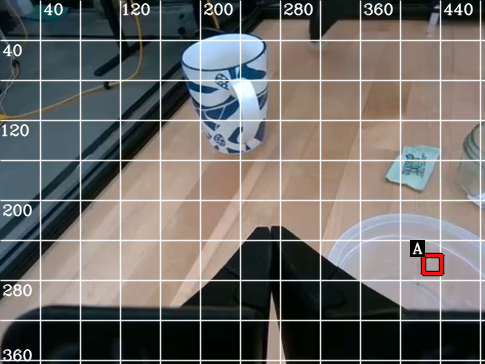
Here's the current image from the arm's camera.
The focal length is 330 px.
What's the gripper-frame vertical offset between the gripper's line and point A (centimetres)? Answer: Nudge it 7.3 cm down.
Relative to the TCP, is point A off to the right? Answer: yes
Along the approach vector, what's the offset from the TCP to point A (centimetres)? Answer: Estimated 9.7 cm.
